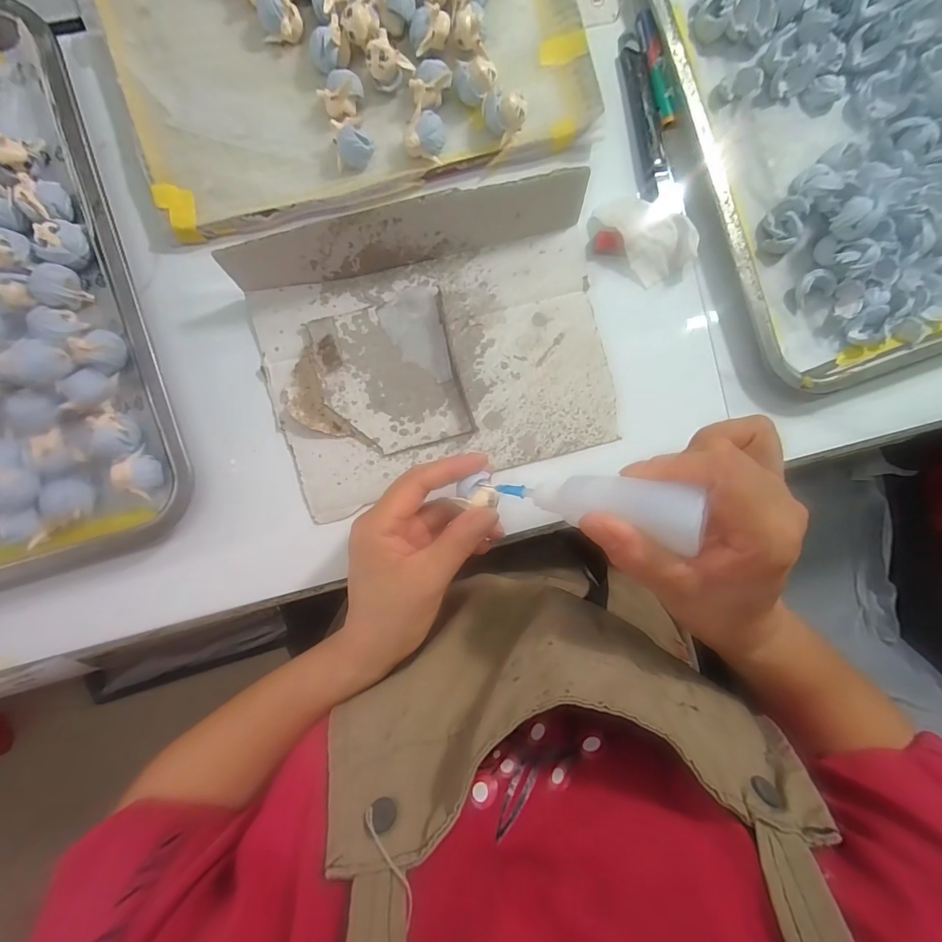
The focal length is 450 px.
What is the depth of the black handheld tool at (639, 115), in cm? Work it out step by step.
Opposite edges: (630, 31), (655, 197)
Real size across the line of sight ~ 12.0 cm
Apparent size = sqrt((655 - 630)**2 + (197 - 31)**2) = 168 px
Distance from the camera = focal length * real size / apparent size = 450 * 12.0 / 168 = 32.1 cm
